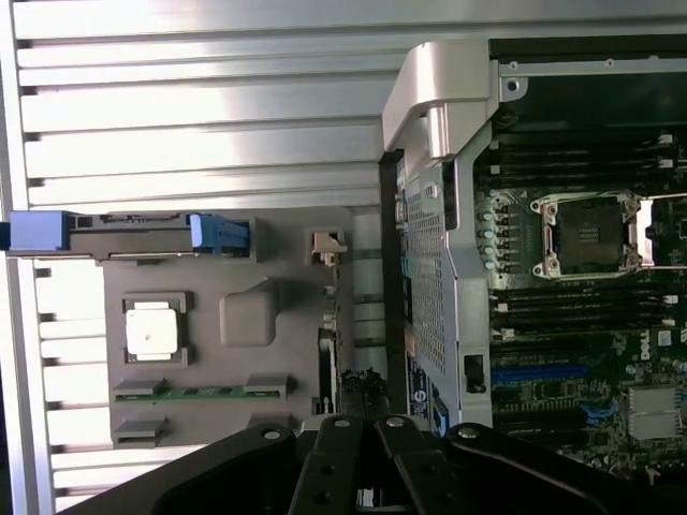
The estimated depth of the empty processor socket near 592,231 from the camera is 36.4 centimeters.
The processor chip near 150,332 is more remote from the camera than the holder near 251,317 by 12.1 centimeters.
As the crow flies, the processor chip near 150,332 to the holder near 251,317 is 16.7 centimeters.
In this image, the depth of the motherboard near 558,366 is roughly 36.2 centimeters.
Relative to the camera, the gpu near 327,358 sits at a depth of 30.0 centimeters.
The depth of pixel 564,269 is 36.5 centimeters.
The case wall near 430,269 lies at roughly 26.5 centimeters from the camera.
